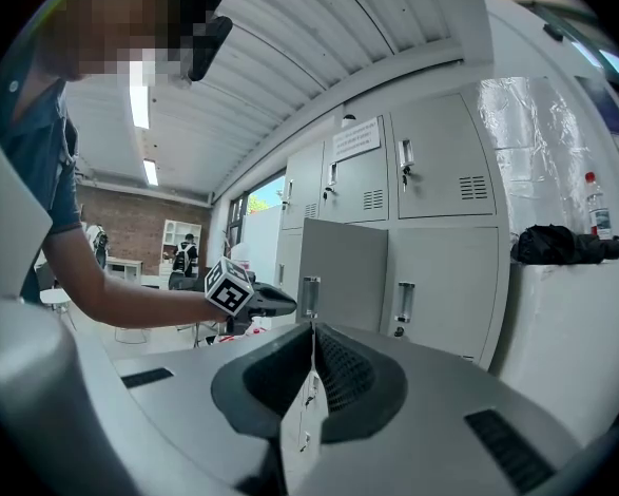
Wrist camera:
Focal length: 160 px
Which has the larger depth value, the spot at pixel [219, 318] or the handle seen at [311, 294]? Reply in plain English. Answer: I'd go with the handle seen at [311, 294].
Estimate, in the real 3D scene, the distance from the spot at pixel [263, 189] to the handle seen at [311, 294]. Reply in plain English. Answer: Around 3.03 meters, point to point.
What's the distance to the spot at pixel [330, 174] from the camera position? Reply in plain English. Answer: Roughly 0.65 meters.
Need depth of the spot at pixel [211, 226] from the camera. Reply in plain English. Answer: It's 4.14 meters away.
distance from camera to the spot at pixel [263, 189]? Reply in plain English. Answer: Its depth is about 2.98 meters.
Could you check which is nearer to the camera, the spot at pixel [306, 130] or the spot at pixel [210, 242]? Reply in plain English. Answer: The spot at pixel [306, 130] is the nearer one.
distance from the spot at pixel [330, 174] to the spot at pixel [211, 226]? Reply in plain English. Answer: My estimate is 4.55 meters.
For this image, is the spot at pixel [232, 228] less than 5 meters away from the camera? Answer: Yes.
